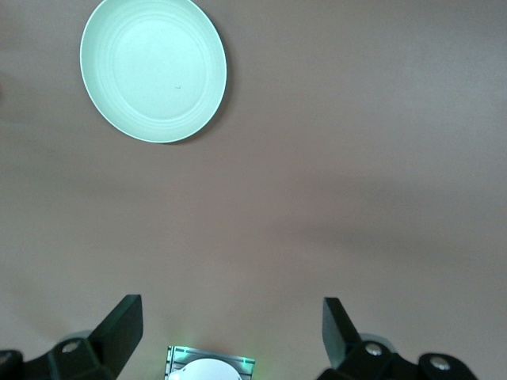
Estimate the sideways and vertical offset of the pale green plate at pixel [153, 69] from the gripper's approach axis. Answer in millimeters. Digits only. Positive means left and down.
+150, -216
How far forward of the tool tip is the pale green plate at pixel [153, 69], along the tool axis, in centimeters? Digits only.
35.3
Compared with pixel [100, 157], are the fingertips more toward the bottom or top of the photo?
bottom
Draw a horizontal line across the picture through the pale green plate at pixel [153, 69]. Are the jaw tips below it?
yes
